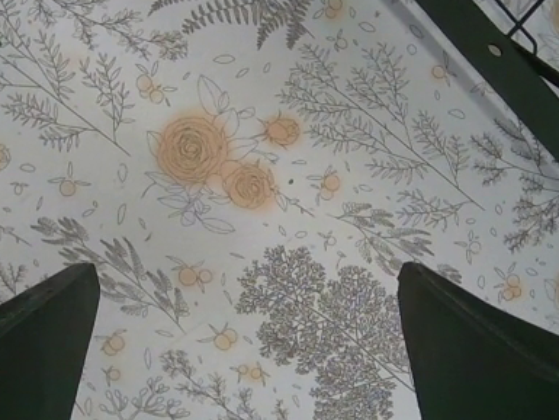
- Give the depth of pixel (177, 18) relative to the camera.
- 33.2 centimetres or so.
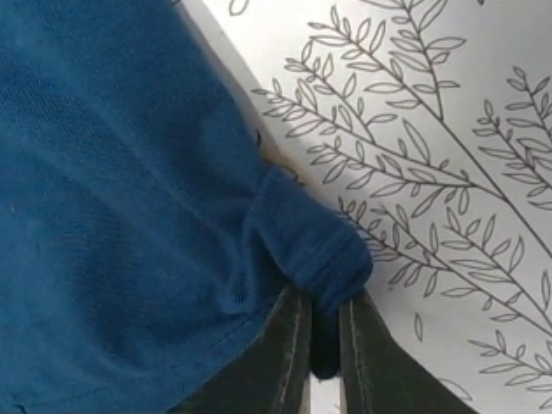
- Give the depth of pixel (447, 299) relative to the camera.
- 14.6 centimetres or so.
